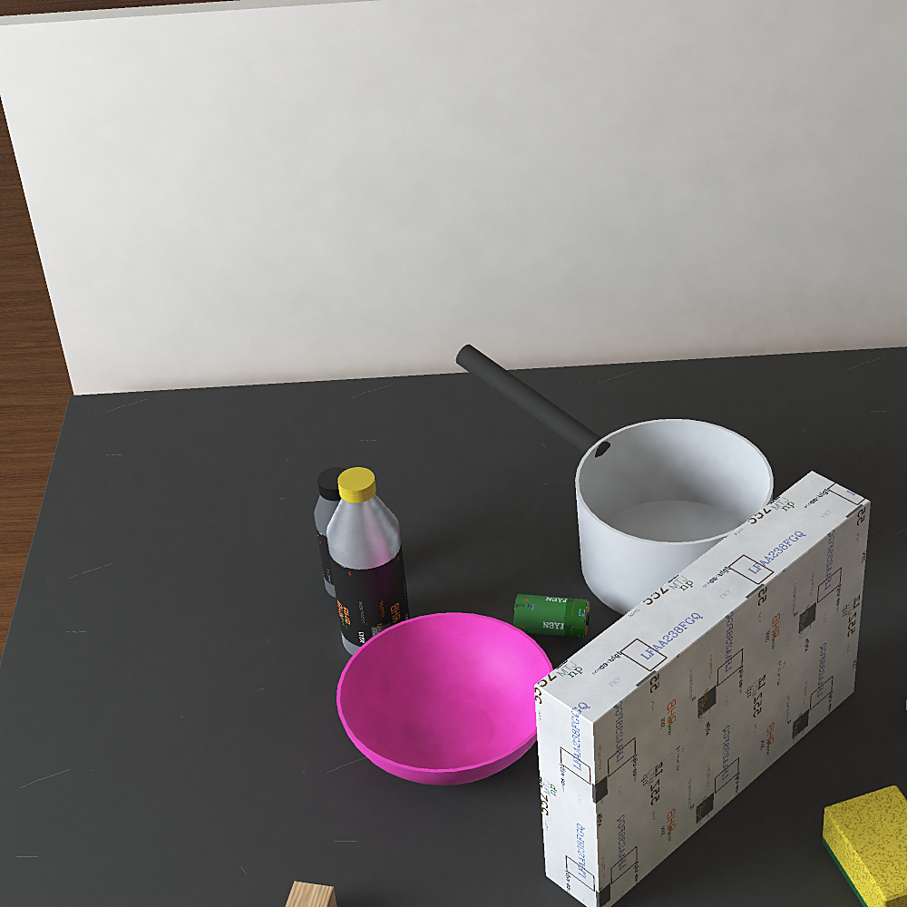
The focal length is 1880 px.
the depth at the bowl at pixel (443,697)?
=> 1.57 metres
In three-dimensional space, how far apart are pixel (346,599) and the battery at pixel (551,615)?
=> 0.18 metres
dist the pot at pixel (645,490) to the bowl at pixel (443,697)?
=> 0.30 metres
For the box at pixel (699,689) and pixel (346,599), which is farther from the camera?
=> pixel (346,599)
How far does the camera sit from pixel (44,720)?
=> 1.59 metres
